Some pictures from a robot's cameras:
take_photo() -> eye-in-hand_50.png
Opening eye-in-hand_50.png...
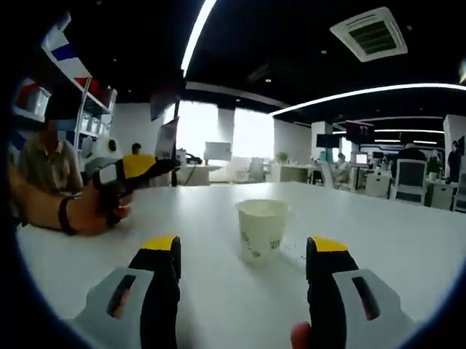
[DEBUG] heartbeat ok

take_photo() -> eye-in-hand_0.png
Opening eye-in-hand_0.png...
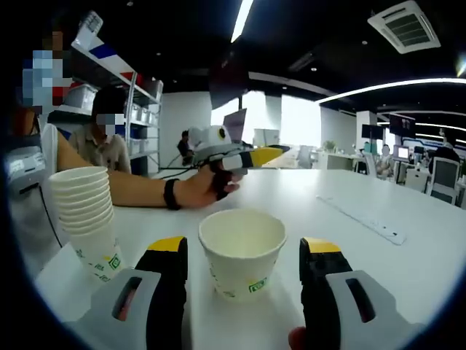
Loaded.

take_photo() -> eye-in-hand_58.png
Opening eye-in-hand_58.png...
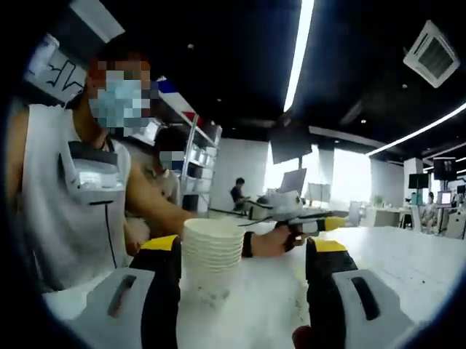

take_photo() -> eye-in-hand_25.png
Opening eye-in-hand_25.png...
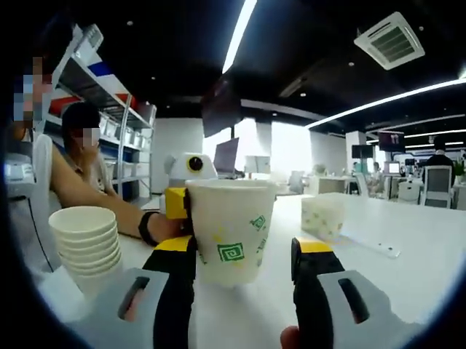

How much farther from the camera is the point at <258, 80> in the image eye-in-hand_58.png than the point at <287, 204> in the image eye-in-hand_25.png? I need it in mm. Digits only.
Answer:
1879
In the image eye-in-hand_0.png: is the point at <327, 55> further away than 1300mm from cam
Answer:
Yes
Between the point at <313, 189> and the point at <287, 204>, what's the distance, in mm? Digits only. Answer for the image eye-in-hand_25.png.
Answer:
3591
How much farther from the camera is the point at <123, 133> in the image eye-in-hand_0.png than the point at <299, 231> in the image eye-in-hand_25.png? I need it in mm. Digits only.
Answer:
1452
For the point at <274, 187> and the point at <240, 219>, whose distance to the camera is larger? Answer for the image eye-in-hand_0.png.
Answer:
point at <274, 187>
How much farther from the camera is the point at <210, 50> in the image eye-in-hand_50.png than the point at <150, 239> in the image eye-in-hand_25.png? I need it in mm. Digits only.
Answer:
2097
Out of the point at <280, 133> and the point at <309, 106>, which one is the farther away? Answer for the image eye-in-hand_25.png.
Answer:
point at <280, 133>
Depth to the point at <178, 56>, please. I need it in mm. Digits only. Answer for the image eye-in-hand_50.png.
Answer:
2302
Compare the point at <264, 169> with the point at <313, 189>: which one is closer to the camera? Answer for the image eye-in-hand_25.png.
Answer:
point at <313, 189>
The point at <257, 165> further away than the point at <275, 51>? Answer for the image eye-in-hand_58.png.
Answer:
Yes
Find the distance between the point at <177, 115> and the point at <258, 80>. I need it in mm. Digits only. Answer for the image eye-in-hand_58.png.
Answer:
1631
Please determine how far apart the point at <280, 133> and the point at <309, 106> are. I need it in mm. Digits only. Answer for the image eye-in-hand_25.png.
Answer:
1521
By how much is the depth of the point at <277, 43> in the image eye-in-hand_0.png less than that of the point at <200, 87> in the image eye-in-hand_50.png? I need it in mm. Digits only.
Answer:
1404
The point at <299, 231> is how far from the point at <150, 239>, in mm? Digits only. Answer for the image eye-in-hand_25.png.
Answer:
356
